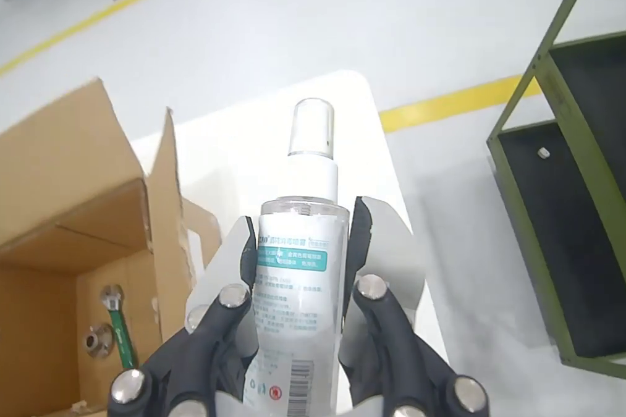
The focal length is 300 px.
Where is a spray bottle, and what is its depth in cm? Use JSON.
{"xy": [299, 288], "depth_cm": 11.1}
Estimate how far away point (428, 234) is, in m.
1.014
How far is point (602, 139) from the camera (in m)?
0.506
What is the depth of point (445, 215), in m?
1.024
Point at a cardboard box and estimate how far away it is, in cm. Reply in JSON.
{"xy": [57, 210], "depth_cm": 35.9}
